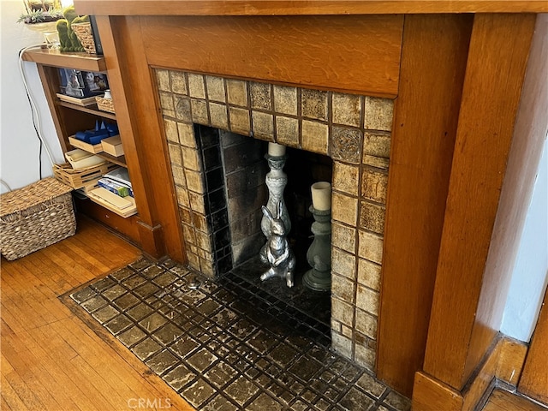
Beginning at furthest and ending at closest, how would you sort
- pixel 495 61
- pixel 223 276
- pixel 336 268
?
pixel 223 276 > pixel 336 268 > pixel 495 61

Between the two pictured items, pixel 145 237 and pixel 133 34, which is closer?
pixel 133 34

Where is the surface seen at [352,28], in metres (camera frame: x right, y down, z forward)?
(0.19, -0.43, 1.08)

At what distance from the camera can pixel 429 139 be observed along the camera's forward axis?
105cm

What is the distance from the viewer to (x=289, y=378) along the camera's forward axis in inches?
58.8

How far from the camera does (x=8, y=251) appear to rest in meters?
2.21

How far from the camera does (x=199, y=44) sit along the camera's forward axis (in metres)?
1.48

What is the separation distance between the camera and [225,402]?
142 centimetres

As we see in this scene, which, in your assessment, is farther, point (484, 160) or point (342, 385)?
point (342, 385)

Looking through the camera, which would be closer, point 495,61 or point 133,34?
point 495,61

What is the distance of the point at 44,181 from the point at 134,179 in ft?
2.37

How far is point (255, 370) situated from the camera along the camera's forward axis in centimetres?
153

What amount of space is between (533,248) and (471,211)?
1.39 feet

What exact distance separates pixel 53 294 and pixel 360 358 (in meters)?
1.39

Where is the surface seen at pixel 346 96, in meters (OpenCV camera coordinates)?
(0.19, -0.29, 1.17)

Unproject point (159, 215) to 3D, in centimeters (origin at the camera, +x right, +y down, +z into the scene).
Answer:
(-55, 5, 211)

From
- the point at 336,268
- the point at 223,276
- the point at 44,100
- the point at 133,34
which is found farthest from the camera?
the point at 44,100

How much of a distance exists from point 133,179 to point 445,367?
1.54m

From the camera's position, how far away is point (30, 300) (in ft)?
6.45

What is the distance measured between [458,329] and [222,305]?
998 millimetres

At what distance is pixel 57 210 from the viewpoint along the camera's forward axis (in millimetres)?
2324

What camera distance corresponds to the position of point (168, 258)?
2191mm

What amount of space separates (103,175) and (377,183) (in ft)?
5.76
